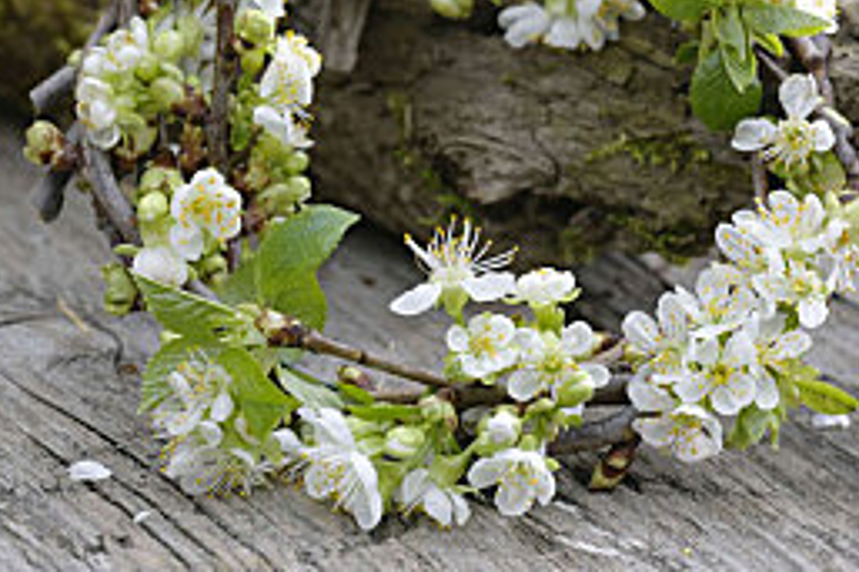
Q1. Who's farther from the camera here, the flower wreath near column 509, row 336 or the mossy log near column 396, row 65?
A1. mossy log

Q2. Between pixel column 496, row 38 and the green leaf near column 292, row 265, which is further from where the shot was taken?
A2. pixel column 496, row 38

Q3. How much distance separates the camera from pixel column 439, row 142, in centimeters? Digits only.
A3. 69.4

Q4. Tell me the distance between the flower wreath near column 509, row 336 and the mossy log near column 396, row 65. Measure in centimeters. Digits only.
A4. 12.4

